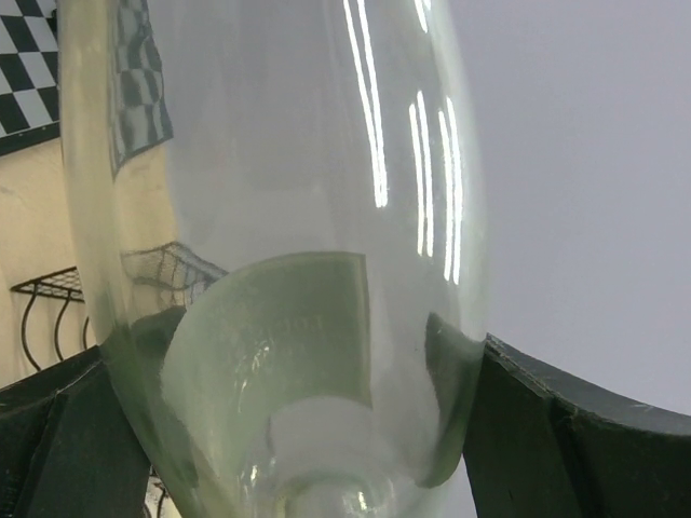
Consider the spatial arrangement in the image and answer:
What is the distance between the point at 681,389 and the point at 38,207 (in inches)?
31.47

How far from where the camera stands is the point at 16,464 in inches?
2.56

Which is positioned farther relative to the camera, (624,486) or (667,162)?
(667,162)

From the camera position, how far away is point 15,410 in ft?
0.221

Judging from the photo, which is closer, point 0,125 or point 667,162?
point 0,125

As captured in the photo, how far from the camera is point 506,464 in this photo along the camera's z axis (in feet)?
0.322

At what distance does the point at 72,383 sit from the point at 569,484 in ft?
0.288

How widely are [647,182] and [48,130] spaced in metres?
0.700

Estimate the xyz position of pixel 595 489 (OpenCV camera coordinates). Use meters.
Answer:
(0.036, 0.033, 0.069)

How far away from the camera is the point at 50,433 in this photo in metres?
0.074

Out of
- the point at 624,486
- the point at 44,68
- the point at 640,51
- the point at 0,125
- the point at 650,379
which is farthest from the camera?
the point at 650,379

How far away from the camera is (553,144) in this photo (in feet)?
2.021

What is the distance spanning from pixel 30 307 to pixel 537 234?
59.1 cm

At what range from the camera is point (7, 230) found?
0.415 m

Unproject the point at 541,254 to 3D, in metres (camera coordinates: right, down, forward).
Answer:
(0.256, -0.006, 0.634)

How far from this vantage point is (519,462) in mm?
92

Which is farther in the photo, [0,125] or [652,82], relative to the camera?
[652,82]

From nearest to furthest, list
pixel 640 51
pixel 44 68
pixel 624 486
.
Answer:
1. pixel 624 486
2. pixel 44 68
3. pixel 640 51

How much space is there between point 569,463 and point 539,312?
61.0 centimetres

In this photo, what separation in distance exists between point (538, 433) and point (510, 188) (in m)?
0.586

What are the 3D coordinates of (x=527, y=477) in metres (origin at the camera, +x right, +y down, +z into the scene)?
(0.034, 0.041, 0.090)

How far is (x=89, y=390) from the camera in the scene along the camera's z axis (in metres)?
0.088

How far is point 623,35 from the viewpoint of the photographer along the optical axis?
590mm
